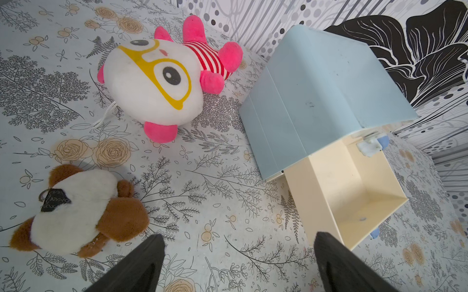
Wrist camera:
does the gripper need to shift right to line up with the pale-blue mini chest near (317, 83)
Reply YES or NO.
YES.

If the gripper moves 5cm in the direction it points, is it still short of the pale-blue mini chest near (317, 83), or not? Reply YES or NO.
YES.

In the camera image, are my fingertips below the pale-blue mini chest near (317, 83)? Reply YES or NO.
YES.

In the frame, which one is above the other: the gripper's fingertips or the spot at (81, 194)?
The spot at (81, 194).

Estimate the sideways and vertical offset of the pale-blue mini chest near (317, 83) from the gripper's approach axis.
Right by 8.2cm, up by 6.6cm.

